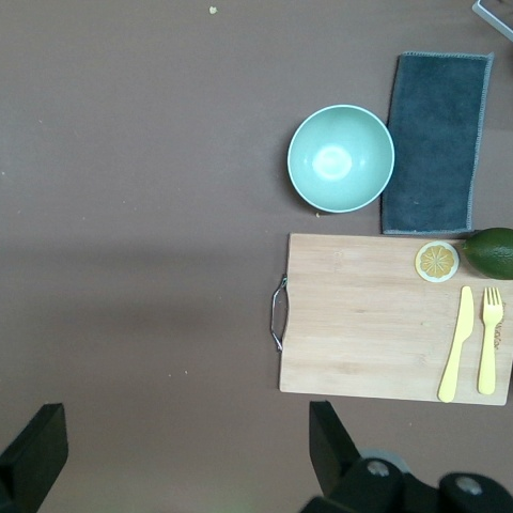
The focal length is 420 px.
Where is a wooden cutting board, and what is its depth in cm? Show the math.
Position in the image: (369, 333)
Opposite edges: (397, 398), (407, 239)
Size in pixels = √((407 - 397)² + (398 - 239)²) = 159 px
True size ≈ 23.4 cm
Depth = focal length × true size / size in pixels = 420 × 23.4 / 159 = 61.8 cm
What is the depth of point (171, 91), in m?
0.570
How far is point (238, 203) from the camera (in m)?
0.588
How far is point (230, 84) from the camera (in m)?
0.564
